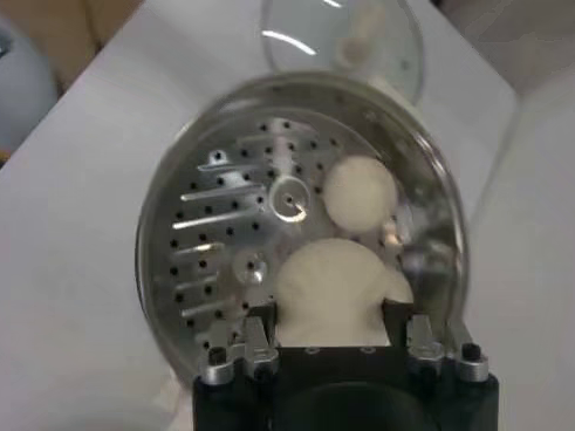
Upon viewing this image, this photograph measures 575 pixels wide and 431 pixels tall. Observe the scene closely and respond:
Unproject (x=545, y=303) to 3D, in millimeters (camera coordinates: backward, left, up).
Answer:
(-474, -334, -115)

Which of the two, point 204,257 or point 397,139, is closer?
point 204,257

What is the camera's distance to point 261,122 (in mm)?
380

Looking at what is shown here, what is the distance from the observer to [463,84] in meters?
0.679

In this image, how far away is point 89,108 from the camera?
0.469m

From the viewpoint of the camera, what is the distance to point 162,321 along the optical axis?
0.324 m

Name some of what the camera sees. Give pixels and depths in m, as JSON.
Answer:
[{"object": "held baozi", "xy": [333, 292], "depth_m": 0.228}, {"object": "perforated tray", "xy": [230, 224], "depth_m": 0.357}]

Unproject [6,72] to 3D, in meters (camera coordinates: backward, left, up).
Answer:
(-0.895, 0.619, 0.316)

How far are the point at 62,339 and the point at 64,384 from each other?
0.049 m

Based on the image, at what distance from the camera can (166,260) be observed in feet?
1.094

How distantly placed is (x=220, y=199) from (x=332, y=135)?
13.7cm

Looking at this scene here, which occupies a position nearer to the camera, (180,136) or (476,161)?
(180,136)

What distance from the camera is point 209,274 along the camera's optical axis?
0.345 meters

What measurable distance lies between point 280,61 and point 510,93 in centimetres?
46.8

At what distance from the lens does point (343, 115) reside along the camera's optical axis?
0.394m

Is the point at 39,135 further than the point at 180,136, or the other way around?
the point at 39,135

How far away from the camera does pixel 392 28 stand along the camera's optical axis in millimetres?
639

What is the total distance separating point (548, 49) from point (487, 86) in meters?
0.180
